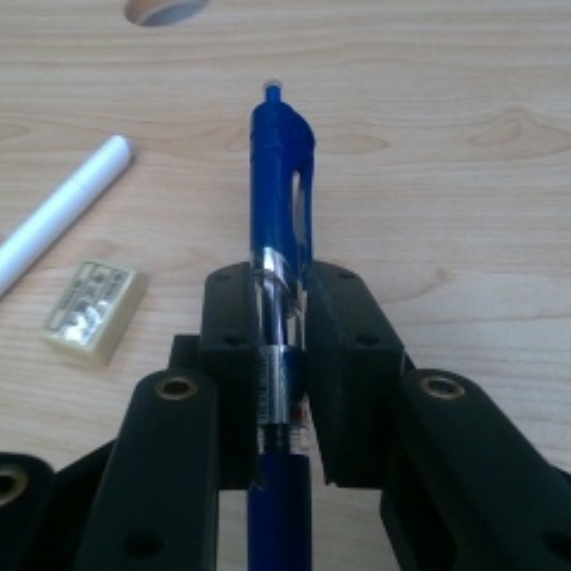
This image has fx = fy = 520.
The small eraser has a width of two centimetres.
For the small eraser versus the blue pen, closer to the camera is the blue pen.
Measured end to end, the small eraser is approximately three centimetres.
